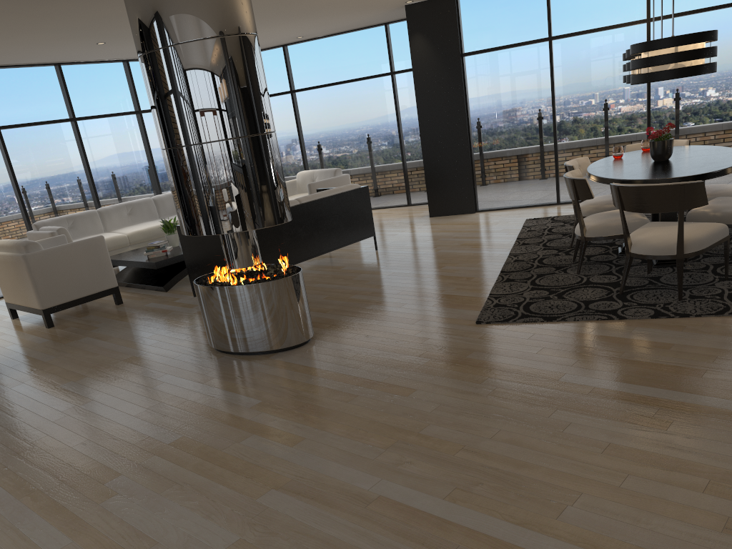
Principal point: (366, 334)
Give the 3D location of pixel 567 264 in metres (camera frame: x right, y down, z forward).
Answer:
(1.77, -0.62, 5.52)

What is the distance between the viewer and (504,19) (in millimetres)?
7859

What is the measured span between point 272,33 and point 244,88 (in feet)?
17.7

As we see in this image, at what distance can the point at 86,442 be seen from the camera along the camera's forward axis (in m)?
3.59

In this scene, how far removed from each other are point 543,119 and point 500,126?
1.80ft

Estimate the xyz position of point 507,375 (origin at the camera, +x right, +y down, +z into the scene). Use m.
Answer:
(0.80, 0.23, 3.58)

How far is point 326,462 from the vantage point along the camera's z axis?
9.74 ft

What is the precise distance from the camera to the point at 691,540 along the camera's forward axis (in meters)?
2.13

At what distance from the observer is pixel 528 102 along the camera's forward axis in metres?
8.10

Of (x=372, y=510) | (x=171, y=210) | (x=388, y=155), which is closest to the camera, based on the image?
(x=372, y=510)

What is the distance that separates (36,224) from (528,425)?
7319 millimetres

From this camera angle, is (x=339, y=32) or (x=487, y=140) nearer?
(x=487, y=140)

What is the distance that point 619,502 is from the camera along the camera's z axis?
2.37 metres

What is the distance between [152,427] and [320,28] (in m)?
7.21

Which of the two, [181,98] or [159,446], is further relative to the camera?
[181,98]

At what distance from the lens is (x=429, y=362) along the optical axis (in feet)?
12.9

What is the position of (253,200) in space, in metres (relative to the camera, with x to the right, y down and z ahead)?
(-0.74, -0.89, 4.15)

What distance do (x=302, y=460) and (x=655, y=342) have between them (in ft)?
7.17

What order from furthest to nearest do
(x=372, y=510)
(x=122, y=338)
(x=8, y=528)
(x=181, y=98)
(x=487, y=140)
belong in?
(x=487, y=140)
(x=122, y=338)
(x=181, y=98)
(x=8, y=528)
(x=372, y=510)

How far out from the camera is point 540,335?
4.08 metres

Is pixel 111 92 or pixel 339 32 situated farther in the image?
pixel 339 32

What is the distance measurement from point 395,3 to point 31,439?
22.1ft

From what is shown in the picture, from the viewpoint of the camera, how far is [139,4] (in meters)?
3.90
